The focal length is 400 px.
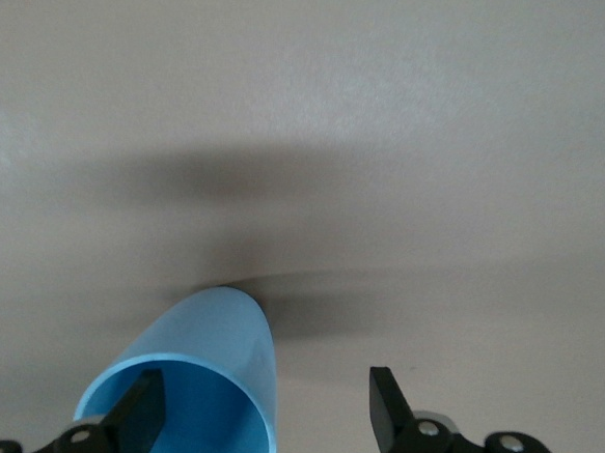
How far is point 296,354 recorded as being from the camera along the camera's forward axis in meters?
0.252

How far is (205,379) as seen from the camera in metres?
0.233

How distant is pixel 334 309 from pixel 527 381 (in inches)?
5.23

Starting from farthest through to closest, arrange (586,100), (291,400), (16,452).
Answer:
(291,400)
(586,100)
(16,452)

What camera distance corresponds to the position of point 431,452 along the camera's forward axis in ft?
0.319

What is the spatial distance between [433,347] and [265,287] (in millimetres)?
111

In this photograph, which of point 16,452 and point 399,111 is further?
point 399,111

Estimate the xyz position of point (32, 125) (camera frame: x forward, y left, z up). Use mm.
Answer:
(224, 153, 57)

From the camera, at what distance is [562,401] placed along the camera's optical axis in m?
0.257

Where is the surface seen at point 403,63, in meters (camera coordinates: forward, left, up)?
(0.217, -0.054, 0.087)

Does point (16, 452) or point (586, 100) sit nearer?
point (16, 452)

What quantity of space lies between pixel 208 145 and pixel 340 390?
0.566 feet

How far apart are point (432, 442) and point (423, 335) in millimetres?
153

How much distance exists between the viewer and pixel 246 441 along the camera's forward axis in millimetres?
183

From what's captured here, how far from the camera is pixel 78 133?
224mm

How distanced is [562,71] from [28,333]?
1.150 feet

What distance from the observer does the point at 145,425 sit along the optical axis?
130 millimetres

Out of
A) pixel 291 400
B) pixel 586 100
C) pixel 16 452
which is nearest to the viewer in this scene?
pixel 16 452

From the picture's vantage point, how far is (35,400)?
0.259m

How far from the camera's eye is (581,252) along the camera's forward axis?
9.35 inches

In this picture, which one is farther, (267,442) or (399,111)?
(399,111)

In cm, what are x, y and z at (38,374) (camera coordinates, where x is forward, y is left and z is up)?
(25.5, 17.3, -9.7)
